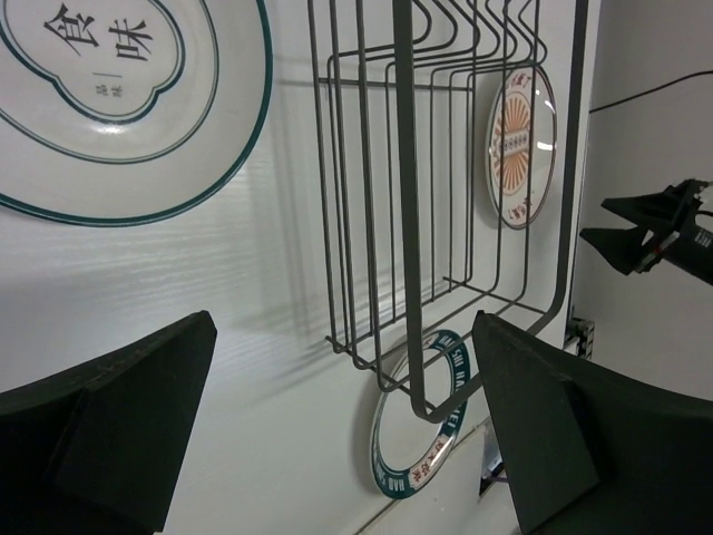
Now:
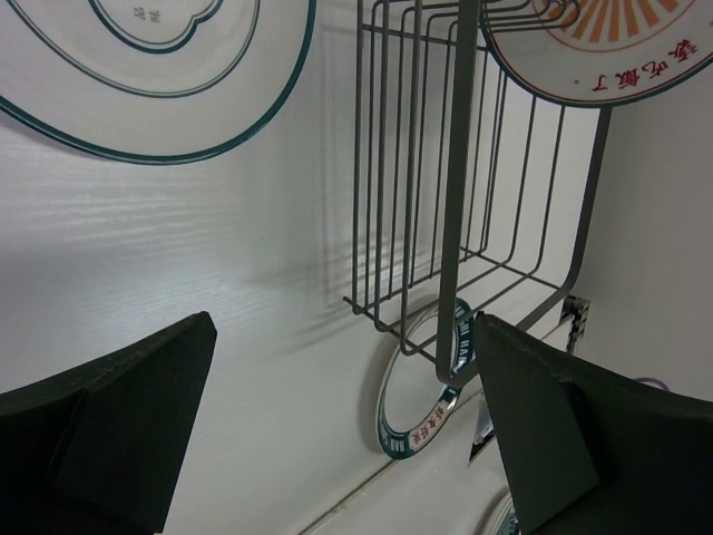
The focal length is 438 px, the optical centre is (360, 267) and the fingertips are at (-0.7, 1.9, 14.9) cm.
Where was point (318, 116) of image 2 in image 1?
[283, 166]
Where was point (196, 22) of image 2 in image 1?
[157, 93]
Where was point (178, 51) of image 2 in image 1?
[142, 120]
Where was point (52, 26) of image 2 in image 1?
[20, 111]
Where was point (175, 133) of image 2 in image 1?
[143, 194]
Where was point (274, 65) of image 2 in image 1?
[235, 124]
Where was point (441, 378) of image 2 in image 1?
[418, 412]
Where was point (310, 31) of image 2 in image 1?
[267, 90]
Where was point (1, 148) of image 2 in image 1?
out of view
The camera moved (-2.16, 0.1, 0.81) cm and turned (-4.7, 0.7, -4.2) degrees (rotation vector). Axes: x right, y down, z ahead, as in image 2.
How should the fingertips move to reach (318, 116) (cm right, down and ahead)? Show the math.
In image 1: (283, 166)
Lens distortion: small
With the camera's turn undone = (283, 166) rotated by (4.7, -0.7, 4.2) degrees = (285, 121)
Parallax in x = 285 − 318 = -33 px
Pixels from centre = 285 − 360 = -75 px
Depth = (focal length × move right − pixels from centre × move ahead) ÷ parallax = (438 × (-2.16) − (-75) × 0.81) ÷ (-33) = (-946.08 − (-60.75)) ÷ (-33) = -885.33 ÷ (-33) = 26.8 cm
Right of the camera = (x − centre x) × depth ÷ focal length = (318 − 360) × 26.8 ÷ 438 = -2.6 cm
Down from the camera = (y − centre y) × depth ÷ focal length = (116 − 267) × 26.8 ÷ 438 = -9.2 cm
From the fingertips = (right, down, depth) − fingertips = (-2.6, -9.2, 26.8) − (-0.7, 1.9, 14.9) = (-1.9, -11.1, 11.9) cm
Would the fingertips close on that exact spot? no
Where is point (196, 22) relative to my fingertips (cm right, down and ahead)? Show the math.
In image 1: (157, 93)
Lens distortion: small
With the camera's turn undone = (157, 93) rotated by (4.7, -0.7, 4.2) degrees = (158, 33)
Parallax in x = 158 − 196 = -38 px
Pixels from centre = 158 − 360 = -202 px
Depth = (focal length × move right − pixels from centre × move ahead) ÷ parallax = (438 × (-2.16) − (-202) × 0.81) ÷ (-38) = (-946.08 − (-163.62)) ÷ (-38) = -782.46 ÷ (-38) = 20.6 cm
Right of the camera ≈ -7.8 cm
Down from the camera ≈ -11.7 cm
From the fingertips = (right, down, depth) − fingertips = (-7.8, -11.7, 20.6) − (-0.7, 1.9, 14.9) = (-7.1, -13.6, 5.7) cm
Would the fingertips close on that exact spot? no
